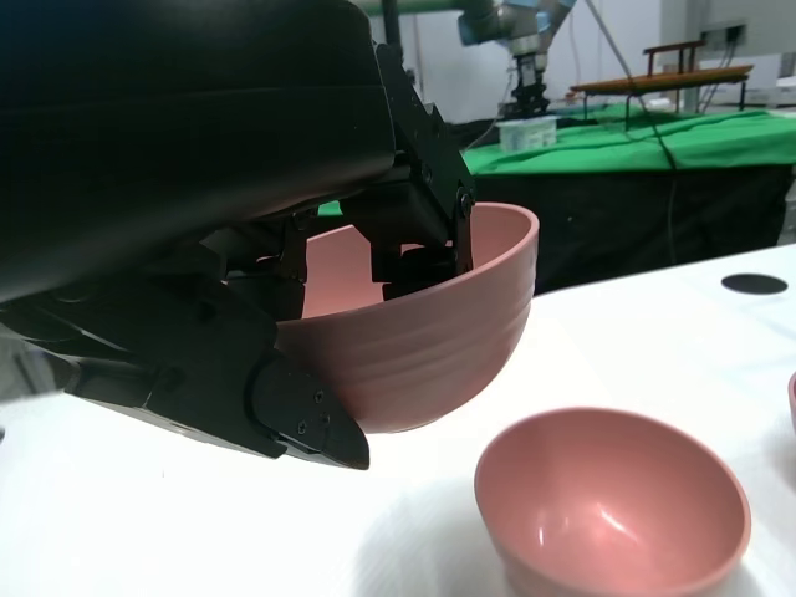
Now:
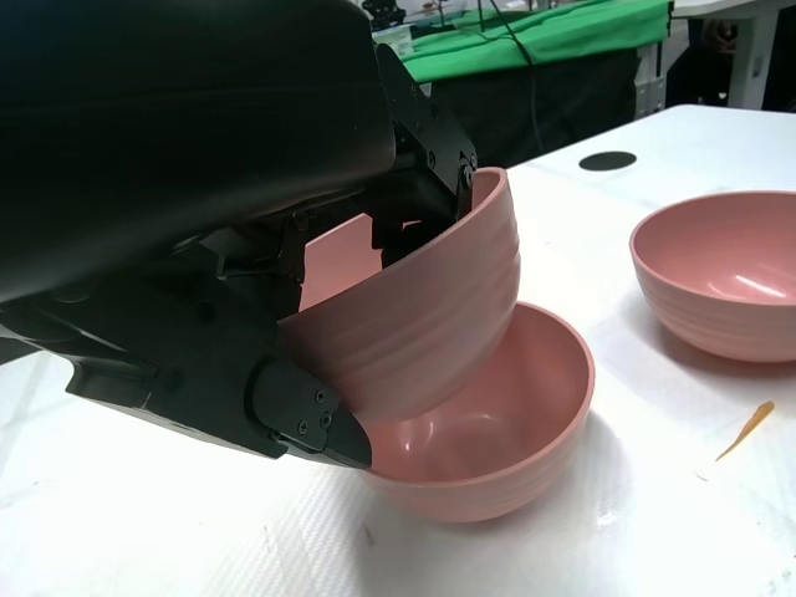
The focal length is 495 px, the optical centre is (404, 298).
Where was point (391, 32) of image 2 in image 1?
[538, 123]
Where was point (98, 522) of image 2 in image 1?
[244, 539]
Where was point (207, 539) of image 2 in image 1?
[339, 582]
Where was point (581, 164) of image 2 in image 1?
[723, 282]
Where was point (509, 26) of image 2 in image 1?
[656, 129]
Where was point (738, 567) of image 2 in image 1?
out of view
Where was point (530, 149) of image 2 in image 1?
[659, 251]
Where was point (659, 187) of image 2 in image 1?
out of view
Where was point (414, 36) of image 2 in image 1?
[558, 127]
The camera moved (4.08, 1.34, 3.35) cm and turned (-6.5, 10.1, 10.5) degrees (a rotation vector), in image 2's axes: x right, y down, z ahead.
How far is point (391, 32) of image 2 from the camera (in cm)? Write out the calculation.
In image 1: (538, 123)
Lens distortion: small
Corrected for the turn = (538, 123) rotated by (6.5, -10.1, -10.5) degrees = (413, 48)
Parallax in x = 413 - 391 = 22 px
Pixels from centre = 413 - 404 = 9 px
Depth = (focal length × move right - pixels from centre × move ahead) / parallax = (495 × 4.08 - 9 × 3.35) / 22 = (2019.6 - 30.15) / 22 = 1989.45 / 22 = 90.4 cm
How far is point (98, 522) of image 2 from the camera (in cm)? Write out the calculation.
In image 1: (244, 539)
Lens distortion: small
Corrected for the turn = (244, 539) rotated by (6.5, -10.1, -10.5) degrees = (197, 519)
Parallax in x = 197 - 98 = 99 px
Pixels from centre = 197 - 404 = -207 px
Depth = (focal length × move right - pixels from centre × move ahead) / parallax = (495 × 4.08 - (-207) × 3.35) / 99 = (2019.6 - (-693.45)) / 99 = 2713.05 / 99 = 27.4 cm
